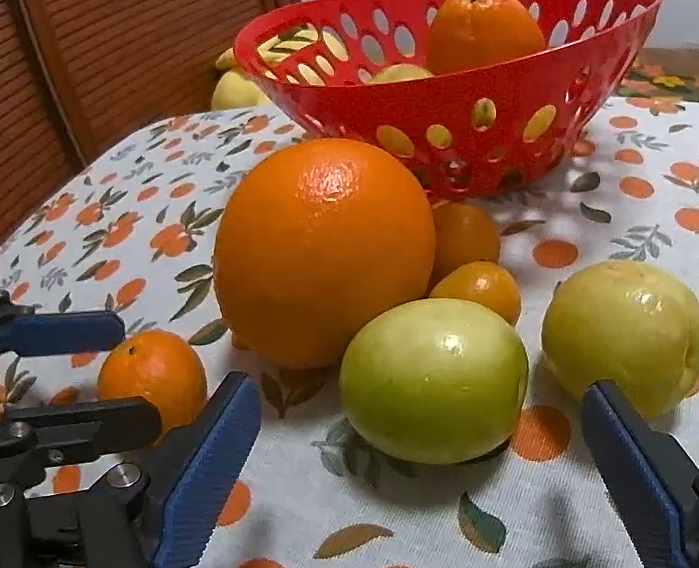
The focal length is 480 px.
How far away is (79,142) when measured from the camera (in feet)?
2.606

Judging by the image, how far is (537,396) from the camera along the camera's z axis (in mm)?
155

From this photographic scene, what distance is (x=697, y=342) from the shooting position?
0.366 ft

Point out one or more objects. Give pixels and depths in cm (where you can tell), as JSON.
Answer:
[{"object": "green fruit", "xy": [434, 382], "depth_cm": 12.2}, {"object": "wooden louvred door", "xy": [6, 7]}]

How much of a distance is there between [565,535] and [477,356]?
63mm

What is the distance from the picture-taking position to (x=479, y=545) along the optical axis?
12.4cm

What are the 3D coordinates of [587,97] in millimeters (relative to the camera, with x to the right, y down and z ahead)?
(102, -81, 179)

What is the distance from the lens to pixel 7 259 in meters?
0.366

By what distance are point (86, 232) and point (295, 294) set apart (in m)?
0.289

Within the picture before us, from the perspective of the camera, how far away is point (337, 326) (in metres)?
0.155

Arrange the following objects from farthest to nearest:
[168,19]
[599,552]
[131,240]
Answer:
[168,19] > [131,240] > [599,552]

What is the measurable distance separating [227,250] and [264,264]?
0.019 metres

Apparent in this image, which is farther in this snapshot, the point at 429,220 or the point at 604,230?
the point at 604,230

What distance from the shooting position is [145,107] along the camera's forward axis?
36.34 inches

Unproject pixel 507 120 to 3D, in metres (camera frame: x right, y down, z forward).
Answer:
(0.062, -0.066, 0.177)

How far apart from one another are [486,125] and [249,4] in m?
1.217

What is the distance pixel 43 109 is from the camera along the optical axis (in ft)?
2.449

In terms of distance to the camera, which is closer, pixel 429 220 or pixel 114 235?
pixel 429 220
